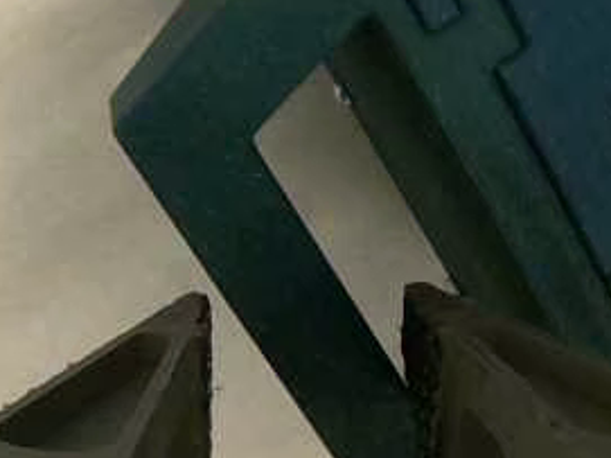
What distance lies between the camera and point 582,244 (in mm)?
135

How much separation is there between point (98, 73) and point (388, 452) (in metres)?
0.105

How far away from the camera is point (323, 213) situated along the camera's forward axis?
0.731 ft

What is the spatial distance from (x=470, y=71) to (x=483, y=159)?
0.039 feet

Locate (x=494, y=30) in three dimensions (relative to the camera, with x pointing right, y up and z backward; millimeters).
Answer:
(24, 25, -123)

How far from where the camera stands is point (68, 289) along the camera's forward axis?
8.47 inches

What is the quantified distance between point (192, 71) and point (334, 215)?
11.0cm

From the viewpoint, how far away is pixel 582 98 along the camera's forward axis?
0.128 m

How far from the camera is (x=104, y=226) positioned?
212 mm

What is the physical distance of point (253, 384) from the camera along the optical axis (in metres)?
0.233

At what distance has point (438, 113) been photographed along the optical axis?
125 millimetres

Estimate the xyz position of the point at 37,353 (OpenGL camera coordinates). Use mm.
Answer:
(-61, -28, -219)

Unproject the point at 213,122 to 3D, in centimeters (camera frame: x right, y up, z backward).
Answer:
(-1.1, 1.3, -11.9)

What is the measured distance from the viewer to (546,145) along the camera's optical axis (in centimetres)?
12.8

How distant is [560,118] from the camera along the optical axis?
0.128 m
